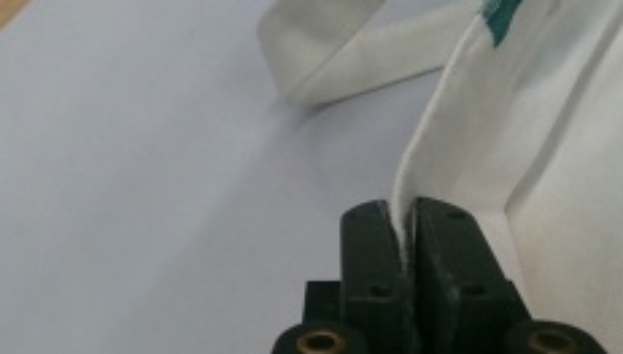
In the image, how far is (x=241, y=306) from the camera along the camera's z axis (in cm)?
19.2

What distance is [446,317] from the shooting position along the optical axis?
0.079 metres

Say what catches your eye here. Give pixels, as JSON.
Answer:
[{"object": "loose bag handle", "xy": [365, 14]}]

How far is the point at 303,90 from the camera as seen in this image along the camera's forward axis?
0.212 meters

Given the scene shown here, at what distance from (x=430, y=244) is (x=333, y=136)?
0.123 m

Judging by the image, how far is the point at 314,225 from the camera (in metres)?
0.199

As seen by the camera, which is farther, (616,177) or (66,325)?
(66,325)

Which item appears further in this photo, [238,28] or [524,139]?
[238,28]

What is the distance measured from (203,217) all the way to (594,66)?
135mm

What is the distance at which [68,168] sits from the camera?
228mm

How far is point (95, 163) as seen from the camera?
0.744 feet

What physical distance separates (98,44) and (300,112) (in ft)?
0.313

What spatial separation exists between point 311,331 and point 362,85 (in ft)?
0.500

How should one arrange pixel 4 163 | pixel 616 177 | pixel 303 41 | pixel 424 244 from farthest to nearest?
pixel 4 163 > pixel 303 41 > pixel 616 177 > pixel 424 244

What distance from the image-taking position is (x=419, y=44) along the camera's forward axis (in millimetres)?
214

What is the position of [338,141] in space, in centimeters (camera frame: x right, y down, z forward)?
(1.0, -1.2, 21.0)

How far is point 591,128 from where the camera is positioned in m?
0.160

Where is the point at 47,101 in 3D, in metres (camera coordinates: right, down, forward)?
(-0.106, -0.030, 0.244)
